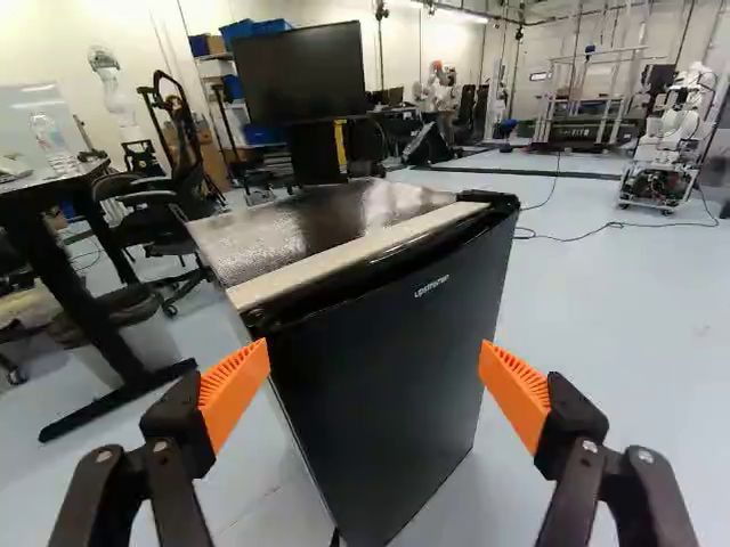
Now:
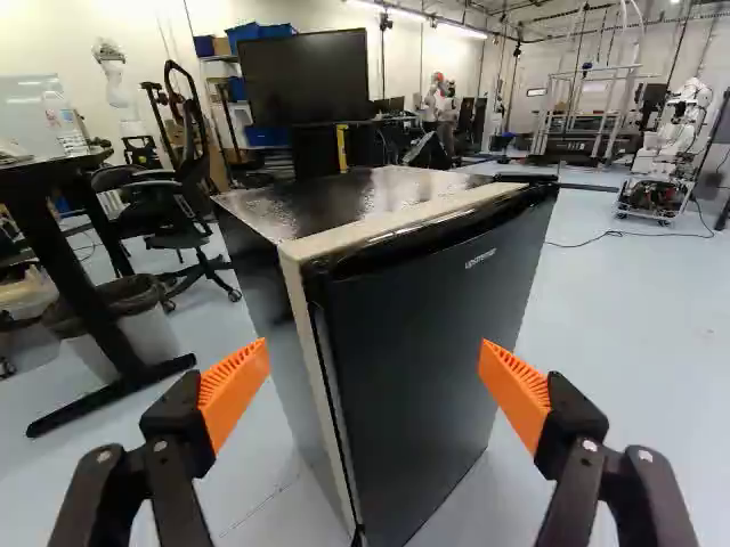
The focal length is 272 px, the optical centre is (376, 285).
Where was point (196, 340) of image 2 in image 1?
[197, 343]
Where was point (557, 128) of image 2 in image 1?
[561, 113]
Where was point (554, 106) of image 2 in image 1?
[558, 91]
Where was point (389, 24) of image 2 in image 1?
[385, 13]
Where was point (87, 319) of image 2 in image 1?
[88, 330]
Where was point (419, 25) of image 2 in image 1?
[416, 12]
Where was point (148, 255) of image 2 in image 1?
[150, 261]
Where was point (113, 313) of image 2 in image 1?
[114, 324]
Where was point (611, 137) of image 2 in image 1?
[616, 122]
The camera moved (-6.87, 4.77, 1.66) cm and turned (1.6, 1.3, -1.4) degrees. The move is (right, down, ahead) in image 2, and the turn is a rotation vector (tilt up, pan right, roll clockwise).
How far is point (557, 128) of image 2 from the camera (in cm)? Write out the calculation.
Same point in image 1: (561, 113)
Lens distortion: small
Corrected for the turn = (561, 113) rotated by (-1.6, -1.3, 1.4) degrees = (553, 130)
Parallax in x = 553 - 557 = -4 px, too small to triangulate
Depth ≈ 594.1 cm
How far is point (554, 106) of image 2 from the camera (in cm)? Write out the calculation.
Same point in image 1: (558, 91)
Lens distortion: small
Corrected for the turn = (558, 91) rotated by (-1.6, -1.3, 1.4) degrees = (550, 109)
Parallax in x = 550 - 554 = -4 px, too small to triangulate
Depth ≈ 582.3 cm
